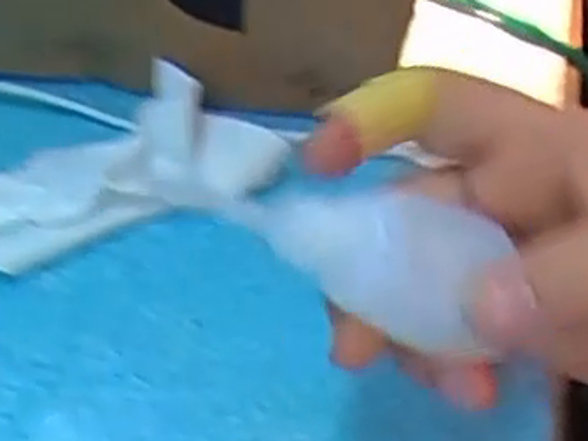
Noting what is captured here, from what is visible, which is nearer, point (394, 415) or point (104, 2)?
point (394, 415)

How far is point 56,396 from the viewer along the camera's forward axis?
1.006 ft

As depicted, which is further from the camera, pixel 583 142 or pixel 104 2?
pixel 104 2

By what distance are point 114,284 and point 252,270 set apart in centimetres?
4.6

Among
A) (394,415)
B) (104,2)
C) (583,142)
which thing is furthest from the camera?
(104,2)

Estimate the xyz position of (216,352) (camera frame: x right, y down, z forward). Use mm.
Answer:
(-25, 41, 324)

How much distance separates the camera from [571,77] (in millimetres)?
421

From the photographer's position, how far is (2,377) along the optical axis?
0.310m

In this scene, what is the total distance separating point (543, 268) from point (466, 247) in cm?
1.7

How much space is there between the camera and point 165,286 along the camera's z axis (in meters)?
0.337

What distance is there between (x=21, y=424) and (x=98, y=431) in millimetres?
23

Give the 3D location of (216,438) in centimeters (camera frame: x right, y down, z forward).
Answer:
(-2.3, 6.3, 30.5)

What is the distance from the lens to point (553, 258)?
0.240 metres

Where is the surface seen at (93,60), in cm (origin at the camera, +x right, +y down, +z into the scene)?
(-7.7, -6.2, 39.0)

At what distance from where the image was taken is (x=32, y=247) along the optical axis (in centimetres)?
33.5

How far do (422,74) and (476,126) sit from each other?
0.061 feet

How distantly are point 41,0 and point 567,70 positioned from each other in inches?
8.00

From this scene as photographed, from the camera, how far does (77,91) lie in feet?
1.276

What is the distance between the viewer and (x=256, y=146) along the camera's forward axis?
0.361 meters

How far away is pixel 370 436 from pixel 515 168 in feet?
0.303

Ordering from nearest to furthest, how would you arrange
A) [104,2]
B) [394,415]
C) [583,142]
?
[583,142]
[394,415]
[104,2]

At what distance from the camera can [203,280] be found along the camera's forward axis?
0.340 meters
